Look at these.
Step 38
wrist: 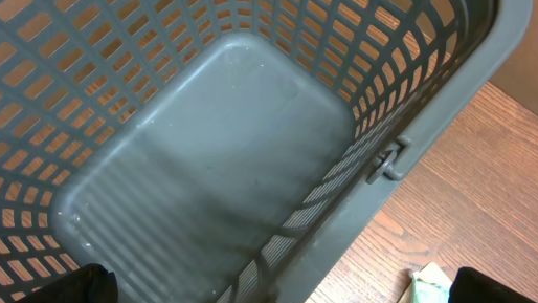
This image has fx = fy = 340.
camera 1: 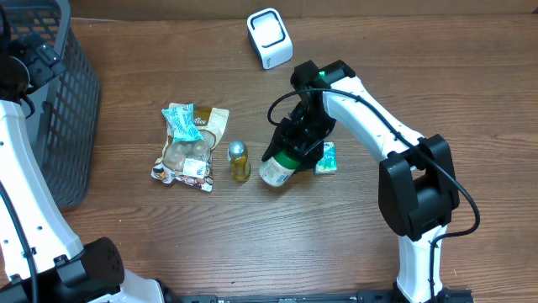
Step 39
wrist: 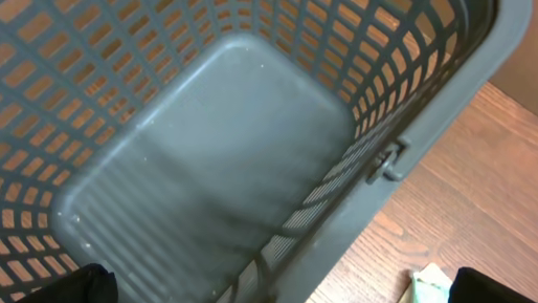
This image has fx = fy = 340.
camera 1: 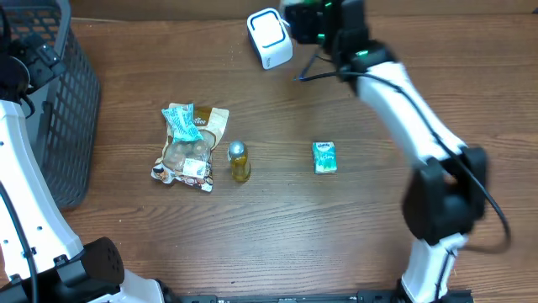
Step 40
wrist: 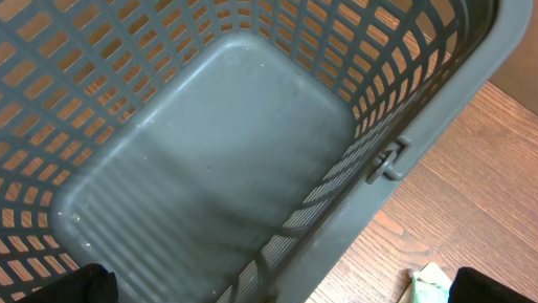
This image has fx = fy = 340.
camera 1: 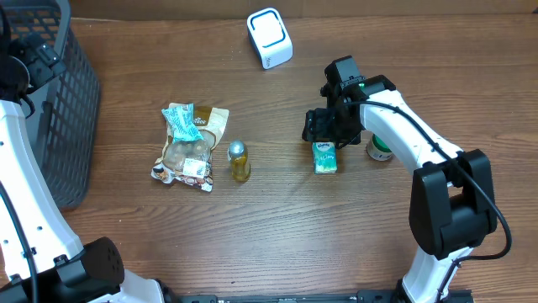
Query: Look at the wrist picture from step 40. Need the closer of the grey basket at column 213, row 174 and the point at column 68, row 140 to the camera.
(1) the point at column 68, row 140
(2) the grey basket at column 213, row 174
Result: 1
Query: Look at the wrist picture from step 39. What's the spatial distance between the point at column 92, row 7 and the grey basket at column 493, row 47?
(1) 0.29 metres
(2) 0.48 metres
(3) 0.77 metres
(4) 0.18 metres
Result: 1
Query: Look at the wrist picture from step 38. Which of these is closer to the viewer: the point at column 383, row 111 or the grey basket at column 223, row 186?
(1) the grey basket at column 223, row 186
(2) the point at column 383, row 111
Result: 2
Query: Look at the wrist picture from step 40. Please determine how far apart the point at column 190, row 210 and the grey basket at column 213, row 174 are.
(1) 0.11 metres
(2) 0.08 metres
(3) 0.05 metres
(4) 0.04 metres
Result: 3
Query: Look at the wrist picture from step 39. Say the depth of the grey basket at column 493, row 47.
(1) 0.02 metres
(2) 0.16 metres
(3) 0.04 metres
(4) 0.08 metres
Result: 2
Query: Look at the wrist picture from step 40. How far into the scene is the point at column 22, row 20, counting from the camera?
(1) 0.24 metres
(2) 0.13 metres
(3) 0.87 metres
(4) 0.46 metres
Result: 1
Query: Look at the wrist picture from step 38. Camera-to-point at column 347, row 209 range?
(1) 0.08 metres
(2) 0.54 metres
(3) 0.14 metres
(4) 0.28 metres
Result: 3
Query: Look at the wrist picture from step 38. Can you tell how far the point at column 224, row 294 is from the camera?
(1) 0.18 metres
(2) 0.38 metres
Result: 2
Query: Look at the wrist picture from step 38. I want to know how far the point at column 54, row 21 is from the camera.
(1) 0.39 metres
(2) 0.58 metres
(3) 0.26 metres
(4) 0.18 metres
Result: 3
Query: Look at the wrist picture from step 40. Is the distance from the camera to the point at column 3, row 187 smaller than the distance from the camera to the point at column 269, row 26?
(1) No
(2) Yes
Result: 2
